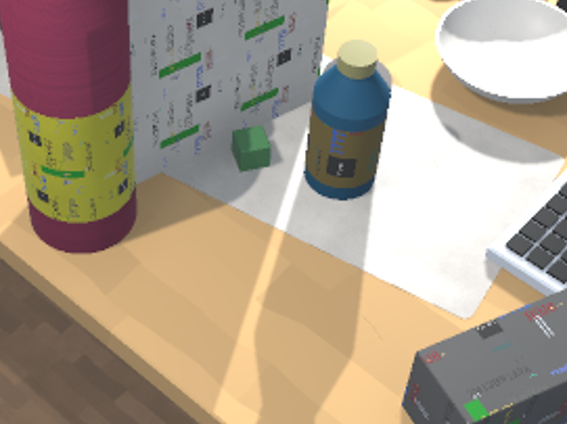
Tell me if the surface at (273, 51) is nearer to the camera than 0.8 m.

No.

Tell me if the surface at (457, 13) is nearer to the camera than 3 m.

Yes.

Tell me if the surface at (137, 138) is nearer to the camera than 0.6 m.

No.

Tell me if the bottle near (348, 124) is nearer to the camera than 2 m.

Yes.

